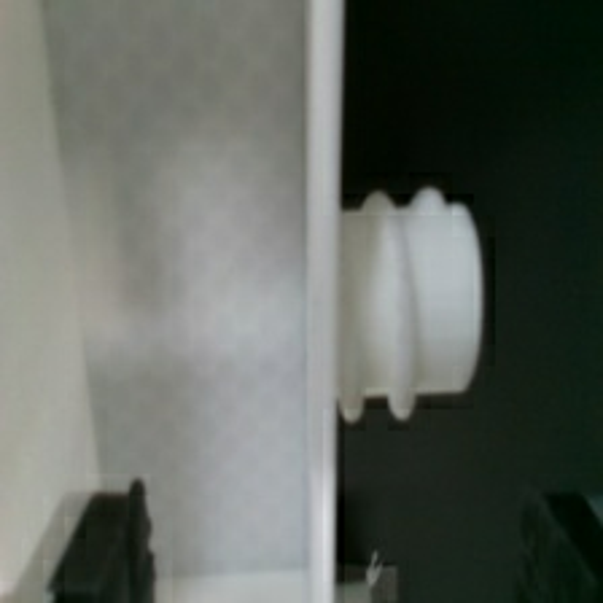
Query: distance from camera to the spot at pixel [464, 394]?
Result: Close to 11.9 cm.
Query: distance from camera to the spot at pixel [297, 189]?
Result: Close to 10.6 cm.
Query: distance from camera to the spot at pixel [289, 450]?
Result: Close to 12.0 cm.
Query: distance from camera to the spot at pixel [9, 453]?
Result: Close to 8.3 cm.
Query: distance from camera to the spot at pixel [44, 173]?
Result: Close to 9.5 cm.
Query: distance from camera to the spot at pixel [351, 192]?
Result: Close to 10.6 cm.
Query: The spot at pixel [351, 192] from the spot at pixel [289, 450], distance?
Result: They're about 4.5 cm apart.
